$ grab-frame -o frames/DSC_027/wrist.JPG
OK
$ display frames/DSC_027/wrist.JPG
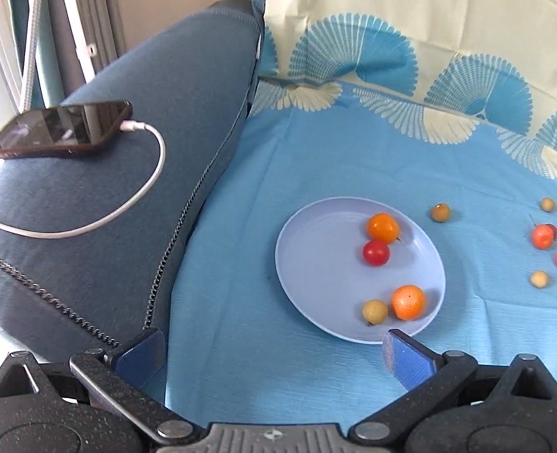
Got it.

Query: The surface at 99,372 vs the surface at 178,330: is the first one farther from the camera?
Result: no
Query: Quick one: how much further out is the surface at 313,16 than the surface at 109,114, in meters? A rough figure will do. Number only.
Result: 0.27
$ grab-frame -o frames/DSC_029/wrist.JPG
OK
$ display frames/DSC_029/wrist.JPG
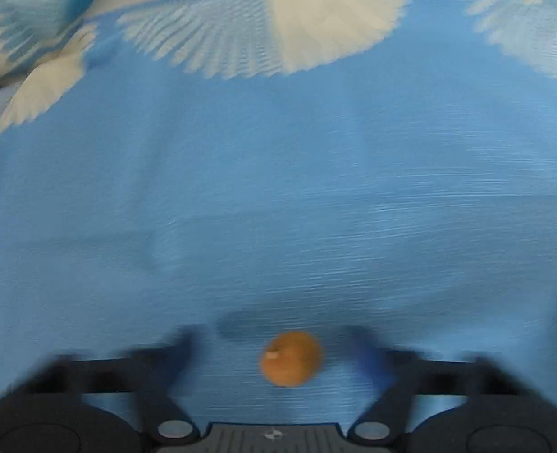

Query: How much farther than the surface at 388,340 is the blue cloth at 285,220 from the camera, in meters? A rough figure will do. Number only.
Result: 0.03
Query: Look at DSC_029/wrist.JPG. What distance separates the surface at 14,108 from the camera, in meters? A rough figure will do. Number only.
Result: 0.24
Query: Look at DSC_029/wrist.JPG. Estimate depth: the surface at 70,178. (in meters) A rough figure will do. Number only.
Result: 0.20
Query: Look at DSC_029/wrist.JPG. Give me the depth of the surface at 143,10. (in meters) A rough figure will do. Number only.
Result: 0.24
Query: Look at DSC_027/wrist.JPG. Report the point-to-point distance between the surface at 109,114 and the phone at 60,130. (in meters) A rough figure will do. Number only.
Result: 0.05
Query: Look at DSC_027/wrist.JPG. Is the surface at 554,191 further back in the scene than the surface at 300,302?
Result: yes
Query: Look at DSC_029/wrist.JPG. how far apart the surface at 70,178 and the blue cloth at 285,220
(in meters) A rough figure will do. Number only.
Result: 0.16
